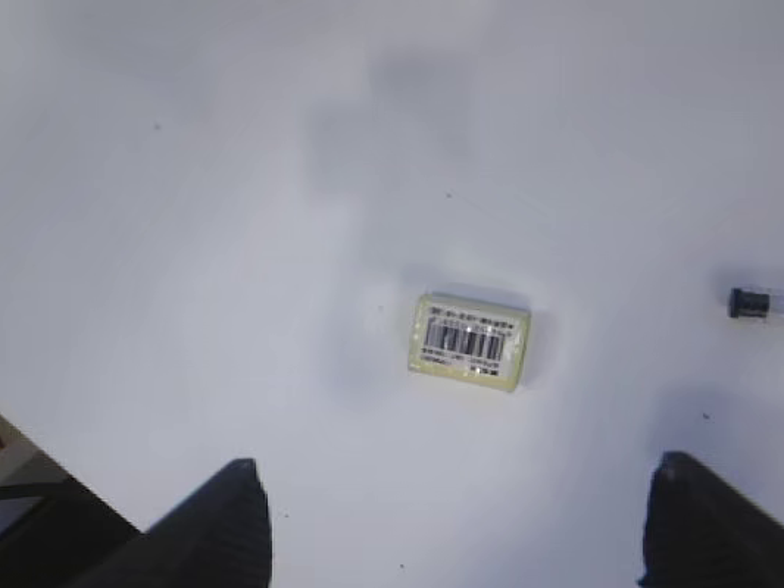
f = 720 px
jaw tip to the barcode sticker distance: 8 cm
